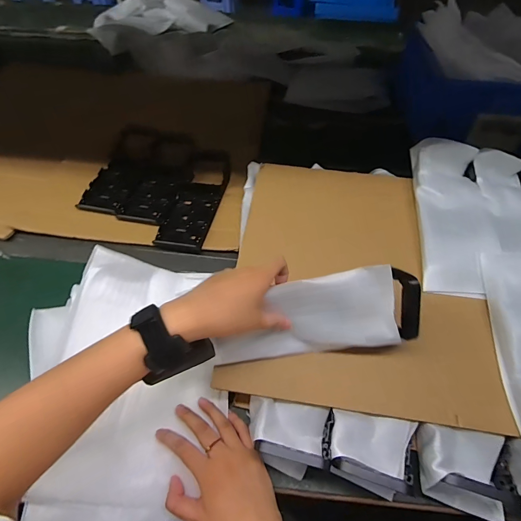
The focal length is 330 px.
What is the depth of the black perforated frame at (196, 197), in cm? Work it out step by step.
Opposite edges: (216, 151), (174, 251)
Actual size ≈ 19.1 cm
Size in the image = √((216 − 174)² + (251 − 151)²) = 108 px
Distance from the camera = focal length × actual size / size in the image = 330 × 19.1 / 108 = 58.4 cm
